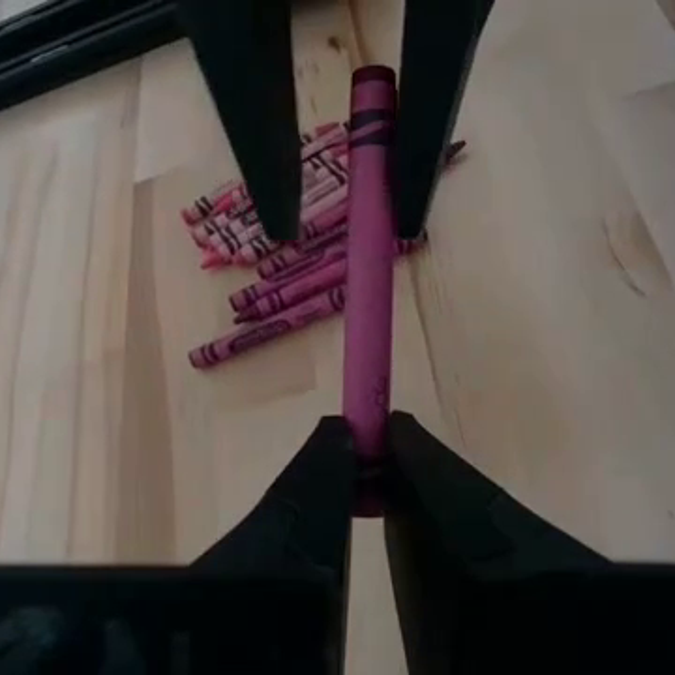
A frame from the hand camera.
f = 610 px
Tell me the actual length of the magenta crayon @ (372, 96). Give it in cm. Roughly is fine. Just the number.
7

